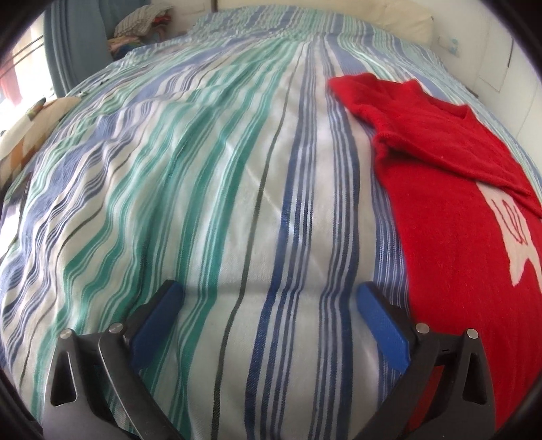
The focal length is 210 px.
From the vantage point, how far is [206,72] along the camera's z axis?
0.235m

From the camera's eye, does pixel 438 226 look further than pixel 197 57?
No

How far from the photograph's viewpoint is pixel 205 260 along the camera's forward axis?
88 millimetres

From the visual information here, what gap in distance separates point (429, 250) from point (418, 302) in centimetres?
3.1

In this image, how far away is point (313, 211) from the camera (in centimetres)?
10.4

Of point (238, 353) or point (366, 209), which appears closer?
point (238, 353)

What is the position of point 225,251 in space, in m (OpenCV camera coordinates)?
(-0.019, 0.012, 0.090)

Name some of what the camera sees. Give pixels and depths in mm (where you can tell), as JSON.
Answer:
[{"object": "striped bed", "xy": [237, 203], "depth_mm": 105}, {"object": "red jumper", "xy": [457, 203]}]

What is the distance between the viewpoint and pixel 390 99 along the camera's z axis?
18.4cm

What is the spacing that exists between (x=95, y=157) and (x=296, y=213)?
18.9 cm

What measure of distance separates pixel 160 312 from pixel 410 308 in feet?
0.359

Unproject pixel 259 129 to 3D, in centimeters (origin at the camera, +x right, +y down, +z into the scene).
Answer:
(-0.7, -7.0, 14.4)

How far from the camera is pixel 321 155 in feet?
0.421

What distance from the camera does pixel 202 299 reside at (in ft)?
0.261

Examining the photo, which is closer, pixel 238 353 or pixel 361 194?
pixel 238 353

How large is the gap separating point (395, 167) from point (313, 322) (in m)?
0.119

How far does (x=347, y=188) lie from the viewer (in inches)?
4.47

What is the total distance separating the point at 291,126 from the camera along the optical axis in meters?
0.147
